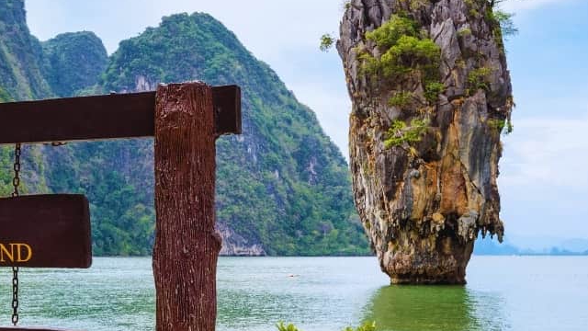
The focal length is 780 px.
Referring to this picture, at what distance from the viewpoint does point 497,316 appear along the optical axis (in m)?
34.4

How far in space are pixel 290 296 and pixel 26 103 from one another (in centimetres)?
4357

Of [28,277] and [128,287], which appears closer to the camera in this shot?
[128,287]

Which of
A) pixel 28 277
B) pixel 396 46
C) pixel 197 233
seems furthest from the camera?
pixel 28 277

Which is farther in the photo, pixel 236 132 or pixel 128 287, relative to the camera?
pixel 128 287

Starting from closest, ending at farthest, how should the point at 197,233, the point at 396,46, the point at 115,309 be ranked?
1. the point at 197,233
2. the point at 115,309
3. the point at 396,46

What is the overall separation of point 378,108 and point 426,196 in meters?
5.94

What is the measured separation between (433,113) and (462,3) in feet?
21.9

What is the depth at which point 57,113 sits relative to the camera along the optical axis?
3336 mm

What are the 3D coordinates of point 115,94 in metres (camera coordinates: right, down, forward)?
(-0.78, -0.31, 3.37)

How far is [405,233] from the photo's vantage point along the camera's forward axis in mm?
47545

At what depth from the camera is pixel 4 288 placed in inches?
2053

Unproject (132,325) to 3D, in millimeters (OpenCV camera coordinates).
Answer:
(-6105, 6062, 28929)

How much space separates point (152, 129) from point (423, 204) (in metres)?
42.8

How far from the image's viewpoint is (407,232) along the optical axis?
47.4 meters

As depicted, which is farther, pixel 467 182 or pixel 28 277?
pixel 28 277

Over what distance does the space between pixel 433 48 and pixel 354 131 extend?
7751mm

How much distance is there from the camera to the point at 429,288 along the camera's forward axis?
48374 millimetres

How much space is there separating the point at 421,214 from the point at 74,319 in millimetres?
21738

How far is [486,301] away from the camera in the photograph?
43.9m

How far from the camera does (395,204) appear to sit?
45.9 meters

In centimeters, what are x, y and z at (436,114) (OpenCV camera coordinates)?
(791, -279, 4541)

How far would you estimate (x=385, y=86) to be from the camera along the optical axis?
46.6 meters
